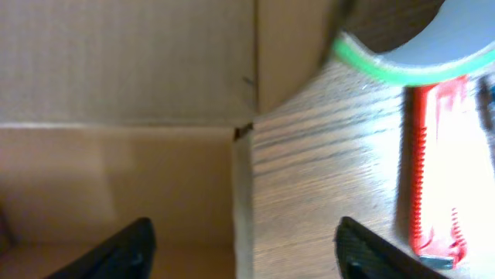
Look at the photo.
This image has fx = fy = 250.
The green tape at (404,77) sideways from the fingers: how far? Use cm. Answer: right 6.1
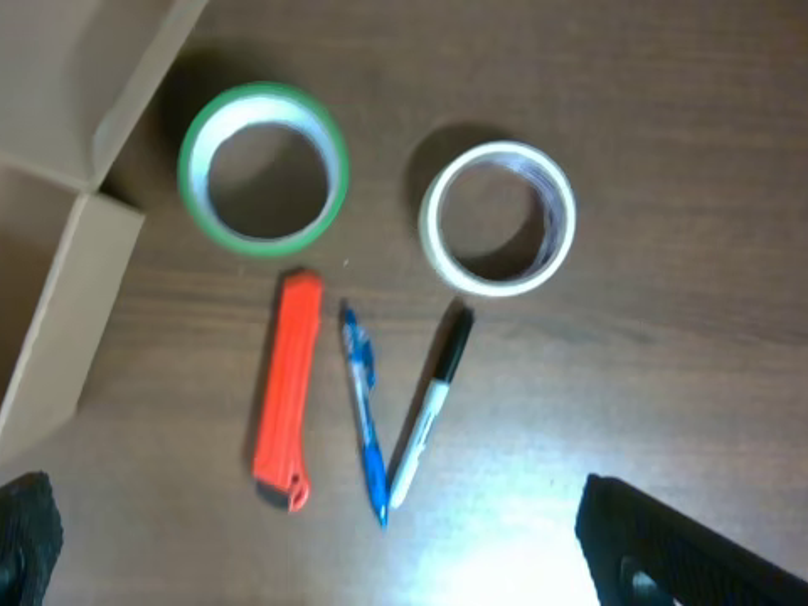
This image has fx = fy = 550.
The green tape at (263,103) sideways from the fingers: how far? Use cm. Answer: left 3.5
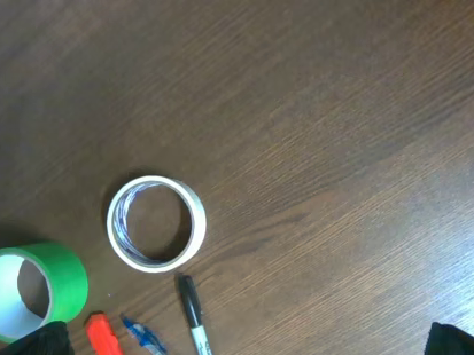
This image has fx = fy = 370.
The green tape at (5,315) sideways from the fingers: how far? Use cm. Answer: left 24.6
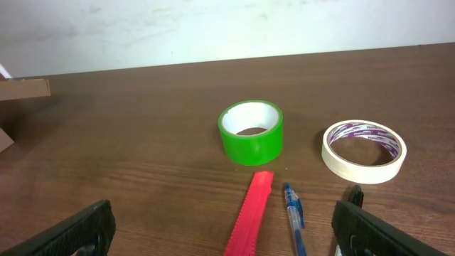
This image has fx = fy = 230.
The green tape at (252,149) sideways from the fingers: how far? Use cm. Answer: right 3.3
